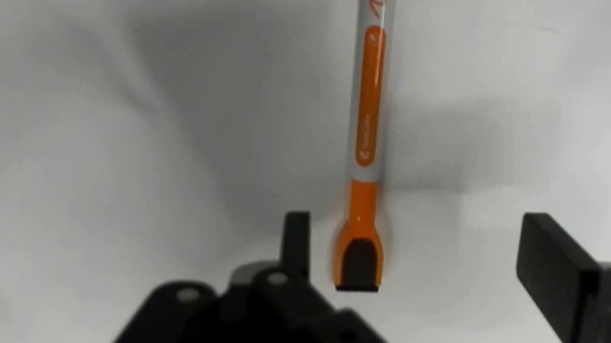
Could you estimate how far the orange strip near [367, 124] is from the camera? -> Looks like 0.196 m.
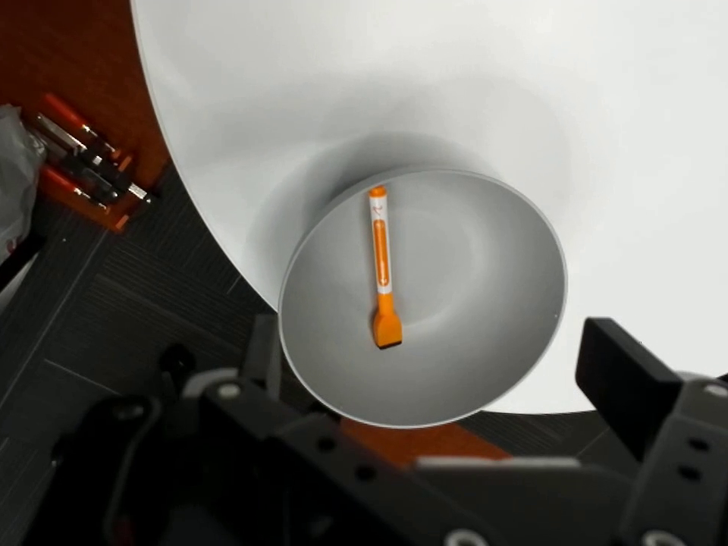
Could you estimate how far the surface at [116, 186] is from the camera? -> Looks like 1.028 m.
